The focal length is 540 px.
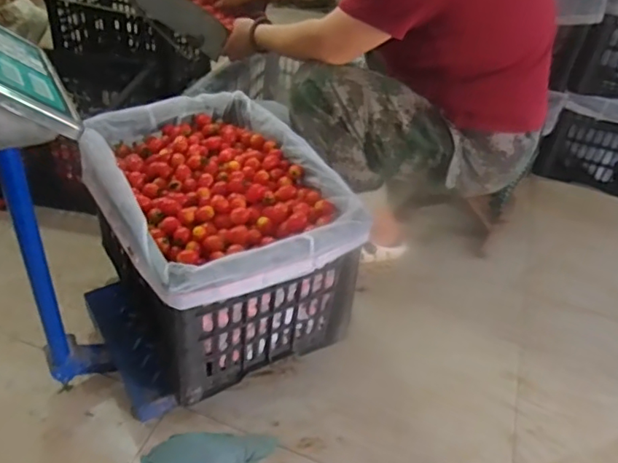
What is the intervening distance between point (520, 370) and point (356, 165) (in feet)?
1.772

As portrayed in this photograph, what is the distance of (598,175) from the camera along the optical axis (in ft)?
5.555

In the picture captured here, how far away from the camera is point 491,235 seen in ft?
4.634

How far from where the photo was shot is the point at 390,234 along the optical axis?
1.369 m

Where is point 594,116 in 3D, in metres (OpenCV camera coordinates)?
(0.821, -0.333, 1.586)

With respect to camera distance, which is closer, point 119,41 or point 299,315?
point 299,315

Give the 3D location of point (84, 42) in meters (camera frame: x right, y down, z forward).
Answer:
(-0.817, -0.687, 1.952)

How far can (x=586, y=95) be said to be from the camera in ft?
5.100

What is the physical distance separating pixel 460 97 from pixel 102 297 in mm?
794

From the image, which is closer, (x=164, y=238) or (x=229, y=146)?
(x=164, y=238)

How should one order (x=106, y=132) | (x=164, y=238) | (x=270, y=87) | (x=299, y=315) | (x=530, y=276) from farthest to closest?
(x=270, y=87), (x=530, y=276), (x=106, y=132), (x=299, y=315), (x=164, y=238)

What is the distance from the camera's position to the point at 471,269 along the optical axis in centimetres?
132.8

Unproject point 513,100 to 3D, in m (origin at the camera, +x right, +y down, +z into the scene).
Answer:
(0.407, -0.262, 1.094)

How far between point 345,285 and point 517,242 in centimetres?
67.1

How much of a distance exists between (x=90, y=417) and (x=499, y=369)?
0.792 meters

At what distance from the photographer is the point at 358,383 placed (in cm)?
105.2

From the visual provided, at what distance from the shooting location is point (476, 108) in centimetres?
107.6

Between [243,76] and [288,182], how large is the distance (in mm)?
711

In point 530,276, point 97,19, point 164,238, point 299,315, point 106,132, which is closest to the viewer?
point 164,238

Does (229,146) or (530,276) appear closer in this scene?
(229,146)

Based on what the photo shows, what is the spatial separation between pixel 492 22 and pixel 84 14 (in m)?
1.497

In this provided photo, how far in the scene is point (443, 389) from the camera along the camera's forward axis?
3.516 feet

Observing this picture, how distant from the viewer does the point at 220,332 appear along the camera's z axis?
0.820 m
